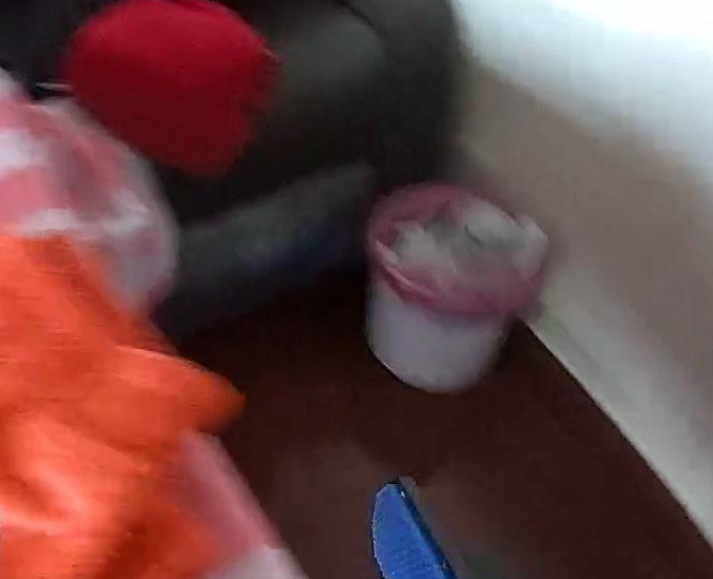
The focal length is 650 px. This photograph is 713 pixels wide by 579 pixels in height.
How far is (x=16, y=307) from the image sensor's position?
22.3 centimetres

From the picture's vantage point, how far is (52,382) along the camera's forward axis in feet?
0.669

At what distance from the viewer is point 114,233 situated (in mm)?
628

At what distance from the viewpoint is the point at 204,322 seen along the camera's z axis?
37.13 inches

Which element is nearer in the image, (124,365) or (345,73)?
(124,365)

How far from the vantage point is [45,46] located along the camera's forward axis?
1.938 ft

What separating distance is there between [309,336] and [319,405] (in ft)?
0.426

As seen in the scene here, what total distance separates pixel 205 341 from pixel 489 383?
0.460 m

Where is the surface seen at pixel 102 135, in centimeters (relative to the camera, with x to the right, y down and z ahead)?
(-26.1, -16.7, 63.6)

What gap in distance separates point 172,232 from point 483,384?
0.534 m

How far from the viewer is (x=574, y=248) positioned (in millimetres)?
906

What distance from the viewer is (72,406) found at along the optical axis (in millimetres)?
195

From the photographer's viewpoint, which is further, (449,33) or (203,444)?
(449,33)

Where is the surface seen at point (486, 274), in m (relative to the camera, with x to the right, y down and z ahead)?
(0.176, -0.021, 0.861)

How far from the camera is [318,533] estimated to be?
0.814m

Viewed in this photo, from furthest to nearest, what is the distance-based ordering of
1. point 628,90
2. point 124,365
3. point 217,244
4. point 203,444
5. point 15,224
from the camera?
point 217,244 → point 628,90 → point 15,224 → point 203,444 → point 124,365

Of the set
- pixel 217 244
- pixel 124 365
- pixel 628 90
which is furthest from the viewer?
pixel 217 244

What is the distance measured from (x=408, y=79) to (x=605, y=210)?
321 mm

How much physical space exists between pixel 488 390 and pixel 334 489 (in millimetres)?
300

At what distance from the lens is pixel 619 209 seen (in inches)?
31.93

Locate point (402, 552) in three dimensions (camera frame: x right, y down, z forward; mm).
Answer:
(9, 42, 99)

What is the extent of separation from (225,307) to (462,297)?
349mm

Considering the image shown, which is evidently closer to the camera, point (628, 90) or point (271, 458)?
point (628, 90)
